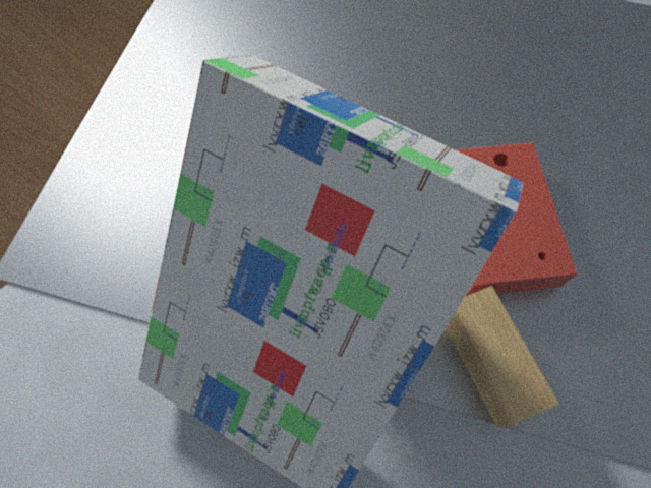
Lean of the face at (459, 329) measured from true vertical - 1 degree
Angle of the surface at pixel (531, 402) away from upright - 90 degrees
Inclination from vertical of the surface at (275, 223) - 38 degrees
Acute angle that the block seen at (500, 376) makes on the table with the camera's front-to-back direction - 23 degrees
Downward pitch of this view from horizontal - 66 degrees
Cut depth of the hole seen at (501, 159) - 0.01 m
